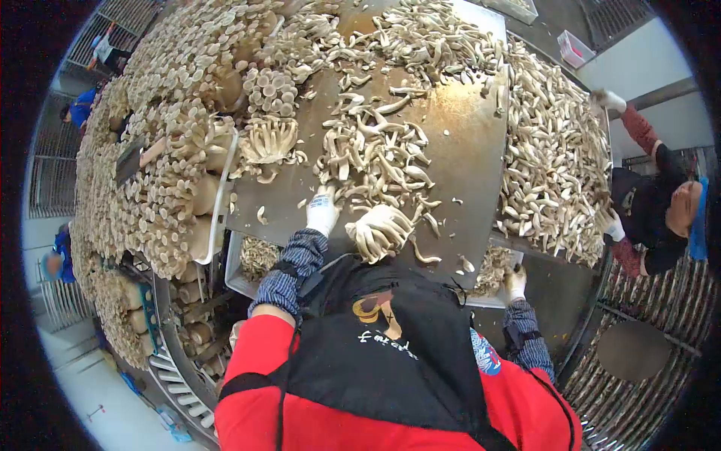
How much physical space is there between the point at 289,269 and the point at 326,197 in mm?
216

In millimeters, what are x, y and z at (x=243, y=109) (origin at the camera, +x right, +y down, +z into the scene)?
(-424, -377, 593)

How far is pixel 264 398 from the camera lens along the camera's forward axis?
0.540 ft

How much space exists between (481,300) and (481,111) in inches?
48.49

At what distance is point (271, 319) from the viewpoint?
0.322m

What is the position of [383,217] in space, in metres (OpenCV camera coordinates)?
(0.025, -0.021, 0.605)

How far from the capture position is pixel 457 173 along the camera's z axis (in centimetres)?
64.0

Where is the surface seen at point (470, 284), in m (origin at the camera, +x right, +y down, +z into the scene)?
(0.306, 0.188, 0.664)

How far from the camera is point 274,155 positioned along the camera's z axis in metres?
0.566

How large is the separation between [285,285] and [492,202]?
622 millimetres

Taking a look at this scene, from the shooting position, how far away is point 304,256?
0.473 m

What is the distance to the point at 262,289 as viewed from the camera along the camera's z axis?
0.371 meters

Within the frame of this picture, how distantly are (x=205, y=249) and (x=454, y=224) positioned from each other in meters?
0.807

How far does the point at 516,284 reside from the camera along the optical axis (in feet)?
1.717

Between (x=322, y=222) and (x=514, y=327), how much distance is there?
54.7 centimetres

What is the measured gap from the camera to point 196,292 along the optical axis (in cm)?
113.9

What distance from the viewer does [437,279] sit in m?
0.666

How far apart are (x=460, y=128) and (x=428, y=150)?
0.129 meters
